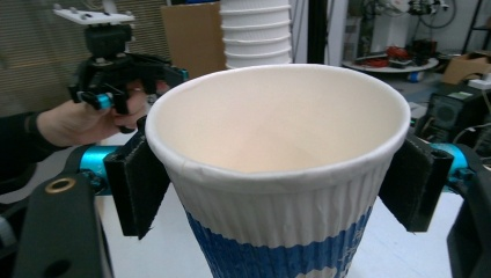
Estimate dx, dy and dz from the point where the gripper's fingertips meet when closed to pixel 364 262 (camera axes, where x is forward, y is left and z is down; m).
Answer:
(0.157, -0.119, 0.127)

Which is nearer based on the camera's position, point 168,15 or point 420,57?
point 168,15

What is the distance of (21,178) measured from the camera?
14.43 inches

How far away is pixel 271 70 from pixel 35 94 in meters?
2.95

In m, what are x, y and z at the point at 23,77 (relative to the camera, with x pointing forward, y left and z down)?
(2.203, 1.957, -0.543)

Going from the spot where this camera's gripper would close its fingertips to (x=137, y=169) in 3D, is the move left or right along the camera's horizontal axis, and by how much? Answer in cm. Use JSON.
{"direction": "left", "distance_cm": 4.1}

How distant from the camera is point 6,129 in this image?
33.7 cm

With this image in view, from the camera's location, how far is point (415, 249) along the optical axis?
0.905 ft

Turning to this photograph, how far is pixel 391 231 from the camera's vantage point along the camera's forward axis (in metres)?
0.30

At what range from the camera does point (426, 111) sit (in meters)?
1.44

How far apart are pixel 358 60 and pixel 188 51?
77.58 inches

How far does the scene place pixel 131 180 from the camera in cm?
7.2

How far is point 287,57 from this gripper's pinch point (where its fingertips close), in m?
0.21

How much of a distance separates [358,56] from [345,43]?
0.21 metres

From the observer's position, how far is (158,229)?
13.07 inches

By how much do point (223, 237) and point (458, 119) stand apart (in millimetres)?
1684

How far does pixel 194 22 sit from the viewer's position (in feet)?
5.95

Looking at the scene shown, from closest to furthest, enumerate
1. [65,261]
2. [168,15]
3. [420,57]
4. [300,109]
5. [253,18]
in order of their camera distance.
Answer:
[65,261] < [300,109] < [253,18] < [168,15] < [420,57]

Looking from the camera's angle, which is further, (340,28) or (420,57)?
(420,57)

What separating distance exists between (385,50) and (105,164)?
3328 mm

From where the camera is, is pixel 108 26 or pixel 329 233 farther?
pixel 108 26

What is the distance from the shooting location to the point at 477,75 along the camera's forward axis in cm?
147.0

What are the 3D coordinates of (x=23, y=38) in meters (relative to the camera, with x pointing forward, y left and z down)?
(2.104, 1.866, -0.840)

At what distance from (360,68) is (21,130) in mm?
2974

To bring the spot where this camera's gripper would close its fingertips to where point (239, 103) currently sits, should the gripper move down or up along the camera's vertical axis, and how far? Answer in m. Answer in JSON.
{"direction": "up", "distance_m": 0.020}

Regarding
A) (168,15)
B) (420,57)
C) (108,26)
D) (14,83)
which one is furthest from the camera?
(420,57)

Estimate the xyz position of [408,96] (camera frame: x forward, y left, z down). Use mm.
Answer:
(2282, -1483, -383)
